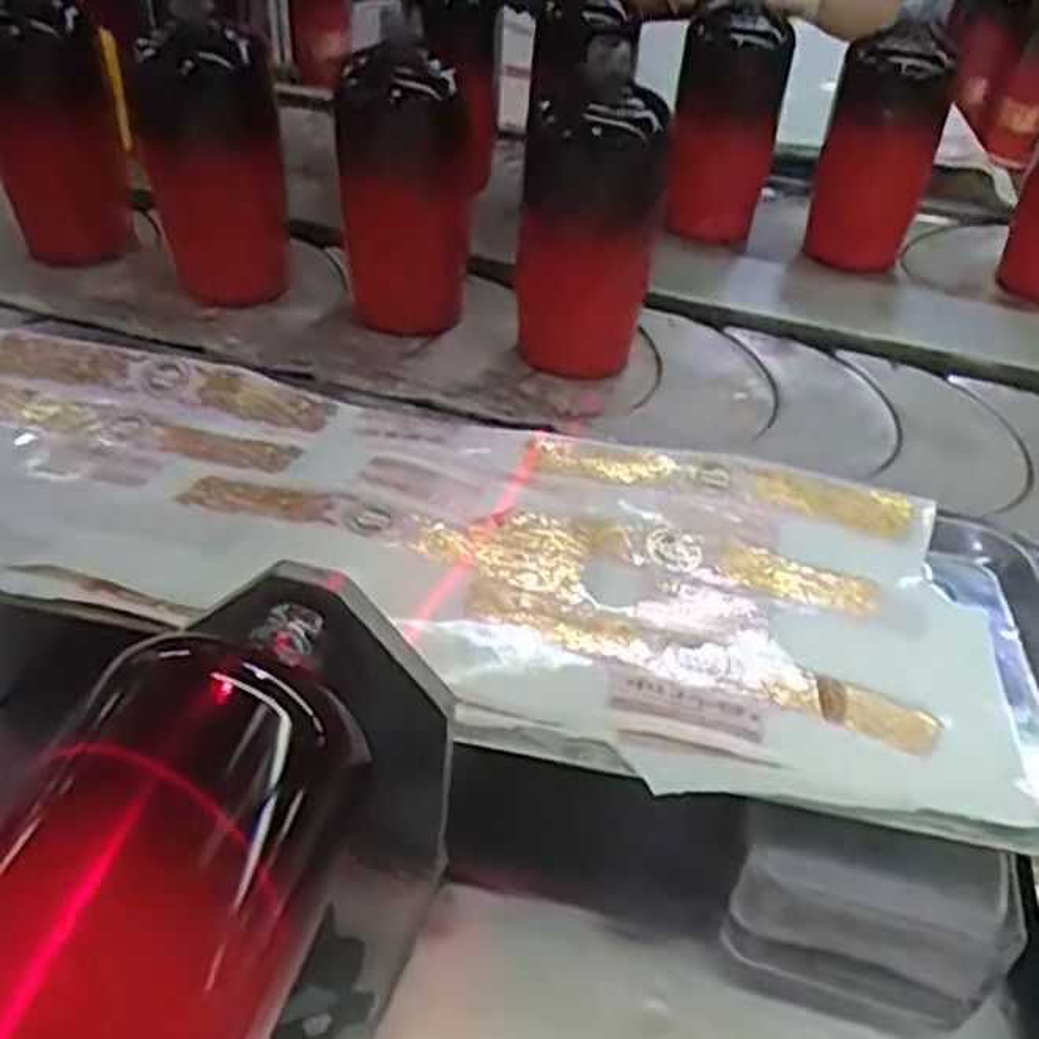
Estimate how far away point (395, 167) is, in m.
0.59
